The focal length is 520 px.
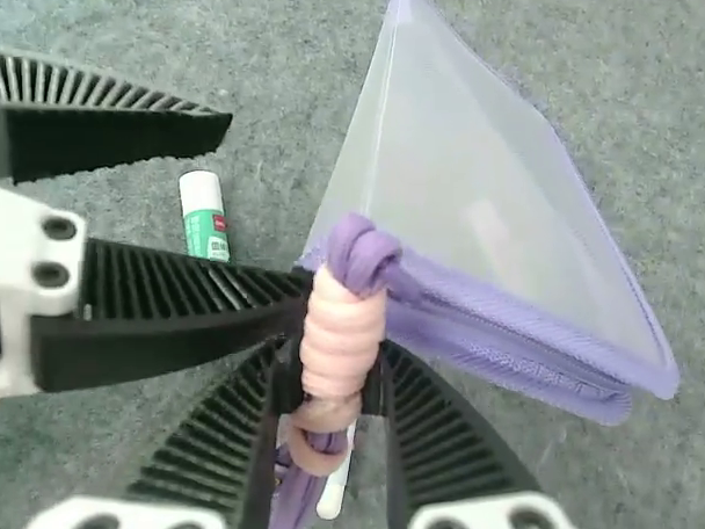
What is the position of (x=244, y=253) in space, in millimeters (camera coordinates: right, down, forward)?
(-56, -6, 270)

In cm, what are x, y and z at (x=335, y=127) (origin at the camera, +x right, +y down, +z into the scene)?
(-0.9, -7.8, 29.6)

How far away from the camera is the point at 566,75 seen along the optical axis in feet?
1.069

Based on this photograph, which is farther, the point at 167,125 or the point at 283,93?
the point at 283,93

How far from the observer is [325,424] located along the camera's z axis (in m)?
0.109

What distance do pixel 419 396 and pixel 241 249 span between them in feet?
0.607

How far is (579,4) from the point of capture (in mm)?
343

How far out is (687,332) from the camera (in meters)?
0.286

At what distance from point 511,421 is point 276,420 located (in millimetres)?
191

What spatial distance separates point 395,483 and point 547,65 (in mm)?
314

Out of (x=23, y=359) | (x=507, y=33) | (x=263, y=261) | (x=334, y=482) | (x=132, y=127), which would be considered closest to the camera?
(x=23, y=359)

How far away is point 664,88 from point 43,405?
1.294 feet

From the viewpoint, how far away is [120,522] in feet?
0.224

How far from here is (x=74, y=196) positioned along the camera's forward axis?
0.268 meters

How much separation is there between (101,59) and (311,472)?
0.268 m

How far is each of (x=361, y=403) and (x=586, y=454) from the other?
200mm

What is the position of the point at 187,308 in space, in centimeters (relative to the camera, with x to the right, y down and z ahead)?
(-3.3, 0.9, 10.6)

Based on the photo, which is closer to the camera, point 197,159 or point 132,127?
point 132,127

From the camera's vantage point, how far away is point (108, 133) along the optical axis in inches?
5.26

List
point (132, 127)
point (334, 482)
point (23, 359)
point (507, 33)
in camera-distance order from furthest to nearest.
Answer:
point (507, 33)
point (334, 482)
point (132, 127)
point (23, 359)

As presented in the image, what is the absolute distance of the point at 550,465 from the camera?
25.7 cm

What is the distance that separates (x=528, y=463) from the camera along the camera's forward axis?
257mm
